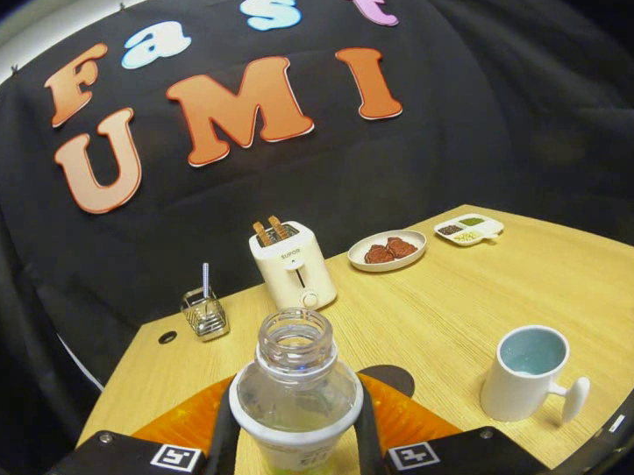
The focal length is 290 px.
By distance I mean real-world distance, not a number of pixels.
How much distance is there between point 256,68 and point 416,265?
30.02 inches

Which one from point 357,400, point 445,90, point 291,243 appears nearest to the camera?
point 357,400

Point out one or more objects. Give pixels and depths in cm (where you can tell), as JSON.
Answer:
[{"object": "white toaster", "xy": [293, 267], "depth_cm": 49.7}, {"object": "table", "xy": [474, 302], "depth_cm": 42.9}, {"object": "dark round coaster", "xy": [393, 376], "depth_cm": 33.2}, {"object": "small divided tray", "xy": [467, 230], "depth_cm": 68.1}, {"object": "bottle", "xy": [296, 390], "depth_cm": 9.5}, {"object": "small wire holder", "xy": [203, 314]}]

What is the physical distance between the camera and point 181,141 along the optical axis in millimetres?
688

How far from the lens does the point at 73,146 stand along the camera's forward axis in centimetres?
60.3

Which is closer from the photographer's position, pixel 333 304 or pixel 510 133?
pixel 333 304

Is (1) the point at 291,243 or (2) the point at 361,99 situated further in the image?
(2) the point at 361,99

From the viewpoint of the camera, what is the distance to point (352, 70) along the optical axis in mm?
791

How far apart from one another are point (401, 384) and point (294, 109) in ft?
2.604

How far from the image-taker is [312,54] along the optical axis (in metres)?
0.742

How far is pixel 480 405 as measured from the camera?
23.9 centimetres

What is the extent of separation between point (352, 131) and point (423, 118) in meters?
0.301

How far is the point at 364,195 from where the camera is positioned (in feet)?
2.814

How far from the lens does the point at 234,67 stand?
685 mm

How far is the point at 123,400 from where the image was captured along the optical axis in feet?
1.241

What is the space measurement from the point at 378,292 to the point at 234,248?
0.430 m

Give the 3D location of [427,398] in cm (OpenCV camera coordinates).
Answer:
(14.2, 22.2, 28.1)

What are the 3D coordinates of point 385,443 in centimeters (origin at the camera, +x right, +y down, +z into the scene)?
(2.6, 8.0, 7.2)
